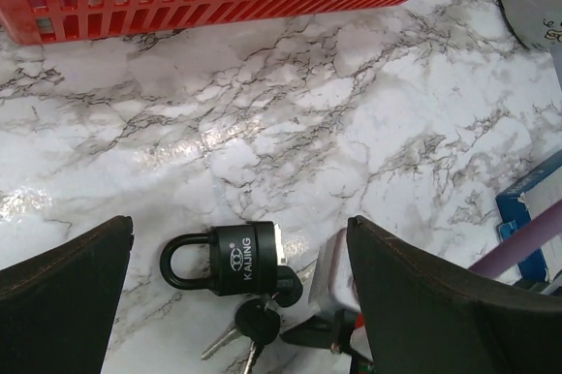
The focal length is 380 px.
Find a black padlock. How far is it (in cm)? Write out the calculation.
Location: (246, 254)
Edge pixels: (221, 226), (222, 294)
Size in the image = sqrt((222 - 221)^2 + (294 - 226)^2) = 68 px
Real size: about 5.0 cm
Depth = focal length * real size / size in the image = 380 * 5.0 / 68 = 27.9 cm
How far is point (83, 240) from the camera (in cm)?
11.5
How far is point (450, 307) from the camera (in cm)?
7.1
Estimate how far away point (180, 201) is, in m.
0.297
